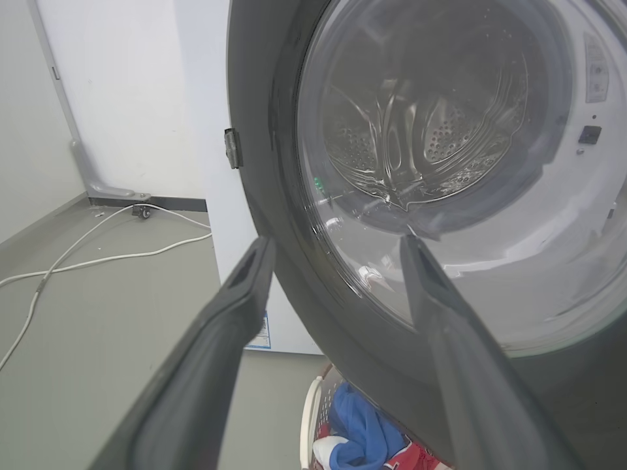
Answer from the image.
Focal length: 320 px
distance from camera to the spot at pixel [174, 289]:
86.6 centimetres
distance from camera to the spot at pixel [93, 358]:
69.8 centimetres
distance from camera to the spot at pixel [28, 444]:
55.3 centimetres
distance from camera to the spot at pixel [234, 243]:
51.4 centimetres
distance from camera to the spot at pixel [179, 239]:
105.7 centimetres
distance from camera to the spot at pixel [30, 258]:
98.2 centimetres
